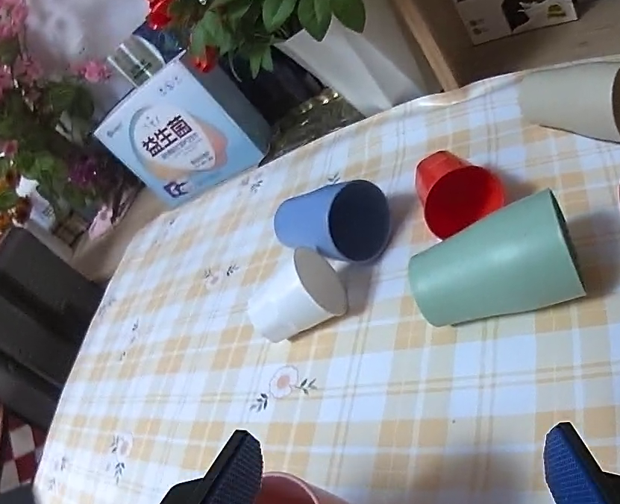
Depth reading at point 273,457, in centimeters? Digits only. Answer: 32.6
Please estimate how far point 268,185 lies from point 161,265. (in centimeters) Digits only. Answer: 21.0
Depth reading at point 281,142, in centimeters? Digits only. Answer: 77.4
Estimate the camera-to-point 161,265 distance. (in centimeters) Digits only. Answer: 68.8
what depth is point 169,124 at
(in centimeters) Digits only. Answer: 75.0
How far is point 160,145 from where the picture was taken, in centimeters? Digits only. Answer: 79.1
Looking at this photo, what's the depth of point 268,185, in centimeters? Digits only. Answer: 62.9
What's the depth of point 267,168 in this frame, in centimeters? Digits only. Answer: 67.0
